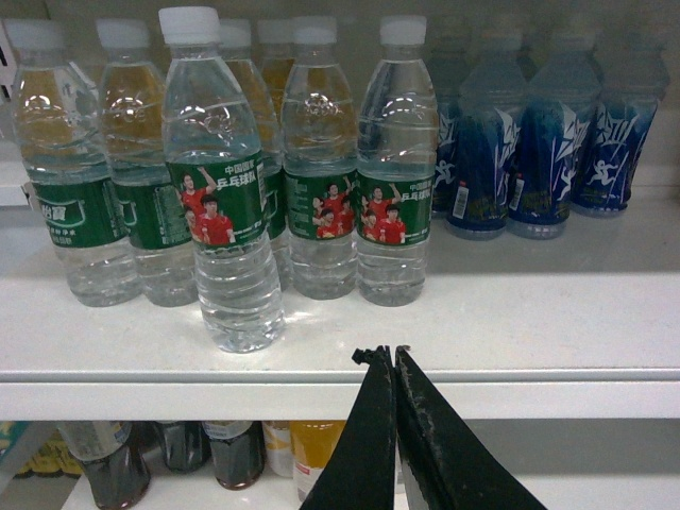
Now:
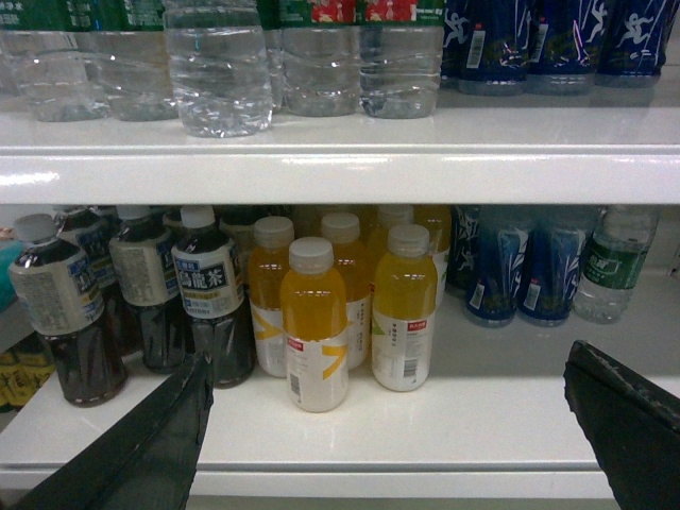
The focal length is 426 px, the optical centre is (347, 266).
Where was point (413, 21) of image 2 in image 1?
[402, 243]
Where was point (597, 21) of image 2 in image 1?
[566, 184]
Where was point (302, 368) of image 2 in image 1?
[307, 486]
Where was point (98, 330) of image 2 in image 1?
[127, 449]
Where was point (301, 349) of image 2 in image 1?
[307, 473]
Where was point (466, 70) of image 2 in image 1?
[453, 217]
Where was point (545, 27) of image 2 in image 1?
[522, 182]
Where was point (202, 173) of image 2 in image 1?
[229, 395]
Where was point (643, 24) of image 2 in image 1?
[609, 170]
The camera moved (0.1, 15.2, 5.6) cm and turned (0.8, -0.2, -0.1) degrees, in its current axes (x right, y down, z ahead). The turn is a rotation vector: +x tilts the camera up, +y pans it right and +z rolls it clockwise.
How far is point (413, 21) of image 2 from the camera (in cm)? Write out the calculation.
Match in image 1: (402, 243)
Lens distortion: small
With the camera's turn undone = (402, 243) rotated by (-0.8, 0.2, 0.1) degrees = (404, 249)
Shift in y = 249 - 21 = 228 px
Pixels from centre = 249 - 266 = -17 px
Depth = (focal length · move down - pixels from centre · move ahead) / shift = (426 · 15.2 - (-17) · 5.6) / 228 = (6475.2 - (-95.2)) / 228 = 6570.4 / 228 = 28.8 cm
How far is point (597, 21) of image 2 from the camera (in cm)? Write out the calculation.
Match in image 1: (566, 184)
Lens distortion: small
With the camera's turn undone = (566, 184) rotated by (-0.8, 0.2, 0.1) degrees = (567, 190)
Shift in y = 190 - 21 = 169 px
Pixels from centre = 190 - 266 = -76 px
Depth = (focal length · move down - pixels from centre · move ahead) / shift = (426 · 15.2 - (-76) · 5.6) / 169 = (6475.2 - (-425.6)) / 169 = 6900.8 / 169 = 40.8 cm
